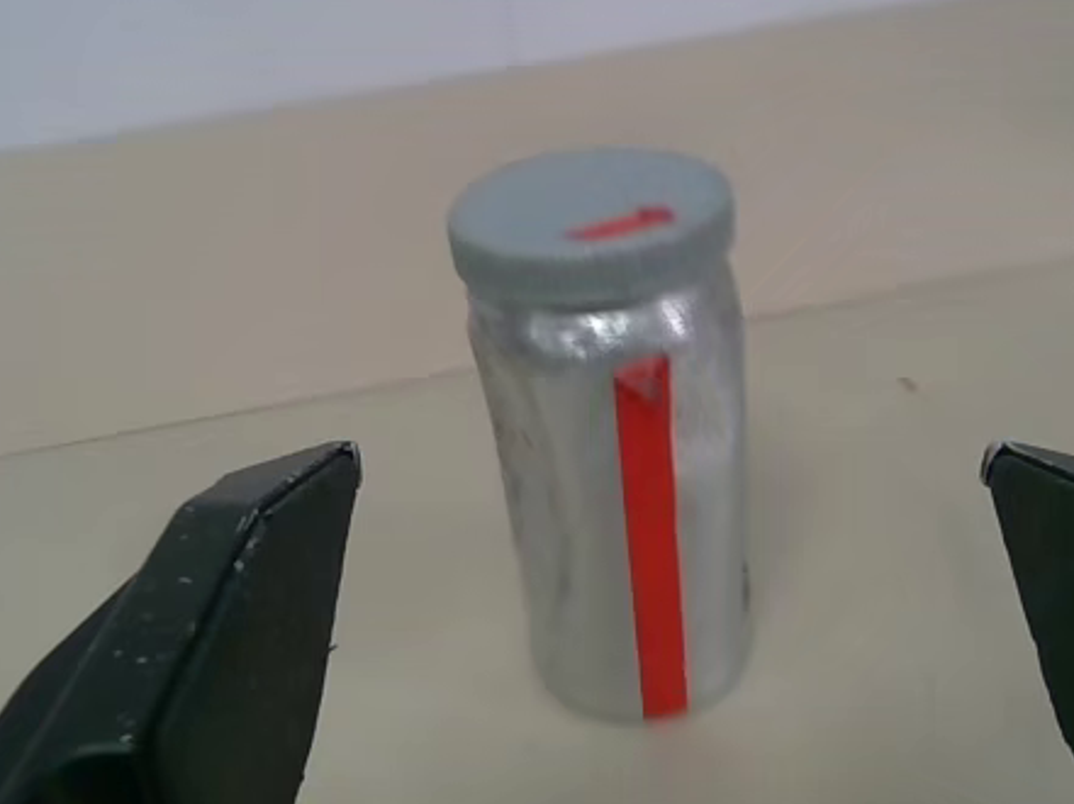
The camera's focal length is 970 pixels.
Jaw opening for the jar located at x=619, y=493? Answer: Maybe 1.9 in.
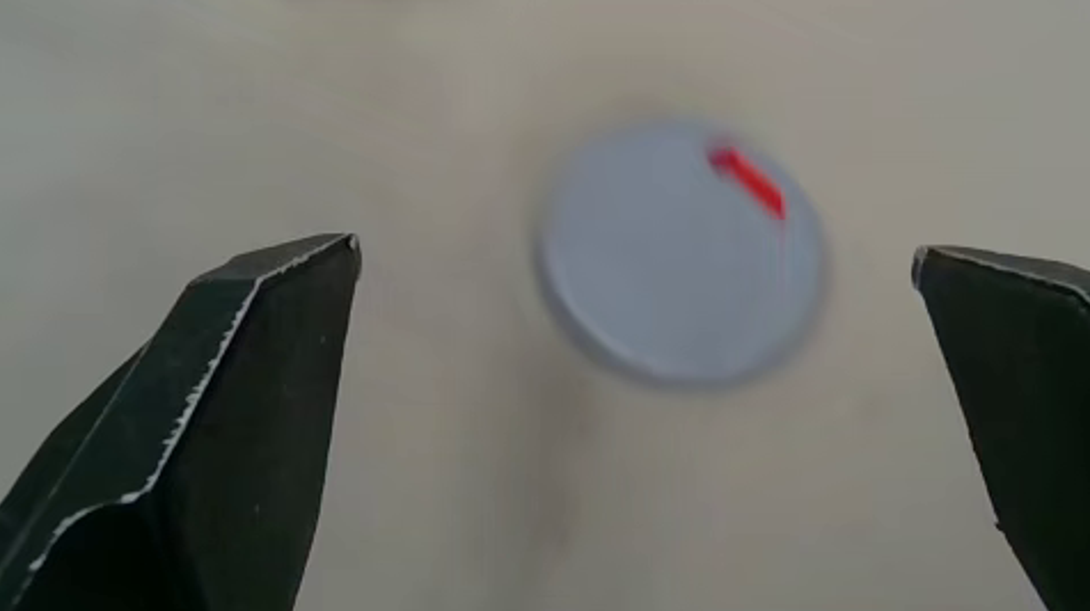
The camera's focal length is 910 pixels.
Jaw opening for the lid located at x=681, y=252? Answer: Maybe 2.2 in.
